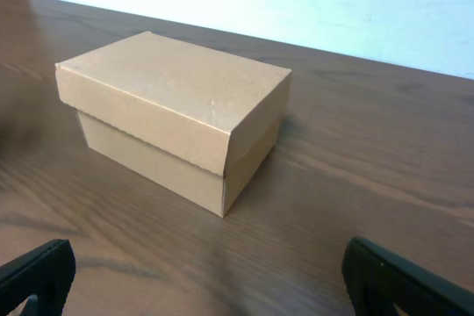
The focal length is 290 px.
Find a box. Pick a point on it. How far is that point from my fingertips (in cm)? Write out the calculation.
Where the fingertips would meet: pixel (205, 261), depth ≈ 9.5 cm
Box: pixel (178, 102), depth ≈ 22.9 cm
Forward = object depth - fingertip depth = 22.9 - 9.5 = 13.4 cm
Right of the fingertips ≈ -2.2 cm
Down from the fingertips ≈ -7.9 cm
Distance = sqrt(forward^2 + right^2 + down^2) = sqrt(13.4^2 + (-2.2)^2 + (-7.9)^2) = 15.7 cm
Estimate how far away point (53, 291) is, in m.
0.089
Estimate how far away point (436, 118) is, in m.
0.400
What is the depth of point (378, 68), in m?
0.509
